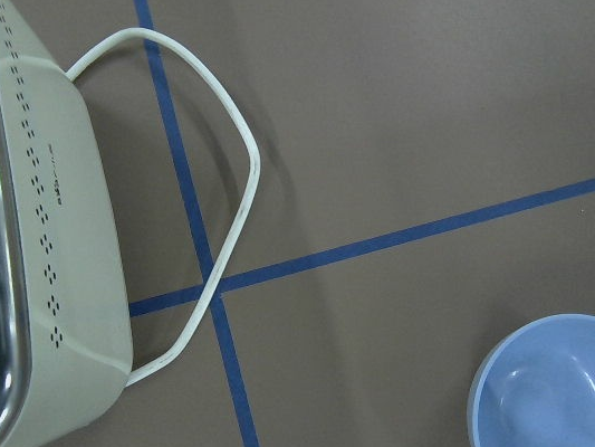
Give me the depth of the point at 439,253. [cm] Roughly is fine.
~38 cm
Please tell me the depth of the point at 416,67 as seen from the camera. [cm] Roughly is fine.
~41 cm
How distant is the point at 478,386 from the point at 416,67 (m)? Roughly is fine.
~0.25 m
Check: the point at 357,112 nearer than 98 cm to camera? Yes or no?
yes
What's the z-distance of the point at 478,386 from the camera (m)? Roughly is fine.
~0.31 m
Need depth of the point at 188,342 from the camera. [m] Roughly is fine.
~0.36 m
